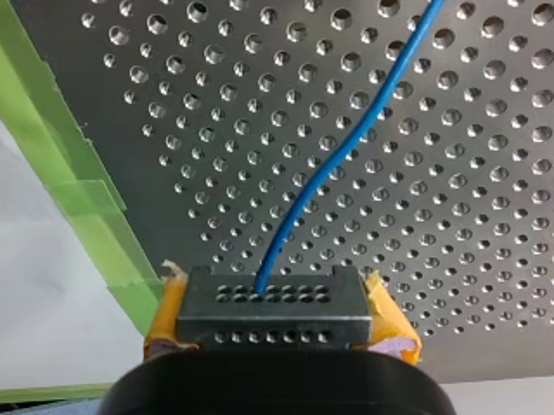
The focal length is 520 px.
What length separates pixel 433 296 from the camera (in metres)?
0.344

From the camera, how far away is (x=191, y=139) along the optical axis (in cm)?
27.9

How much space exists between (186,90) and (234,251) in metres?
0.115

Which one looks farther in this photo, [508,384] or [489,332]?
[508,384]

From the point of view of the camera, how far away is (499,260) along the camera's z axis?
1.040 feet

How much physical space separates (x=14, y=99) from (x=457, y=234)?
0.257 metres

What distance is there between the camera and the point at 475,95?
251mm

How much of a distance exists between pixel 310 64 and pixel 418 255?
5.52 inches

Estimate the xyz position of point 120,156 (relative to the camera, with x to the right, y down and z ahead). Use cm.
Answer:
(-8.8, -2.9, 29.1)

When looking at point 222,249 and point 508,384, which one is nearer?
point 222,249

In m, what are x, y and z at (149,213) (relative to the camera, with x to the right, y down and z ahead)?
(-0.078, 0.004, 0.318)

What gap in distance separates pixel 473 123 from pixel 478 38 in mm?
43

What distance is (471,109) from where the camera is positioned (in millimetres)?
254

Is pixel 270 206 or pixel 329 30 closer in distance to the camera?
pixel 329 30

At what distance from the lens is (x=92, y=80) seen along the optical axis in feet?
0.857

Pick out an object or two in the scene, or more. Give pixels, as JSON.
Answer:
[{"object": "blue cable", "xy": [328, 165]}]

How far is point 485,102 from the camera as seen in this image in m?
0.251

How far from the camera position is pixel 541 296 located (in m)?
0.335
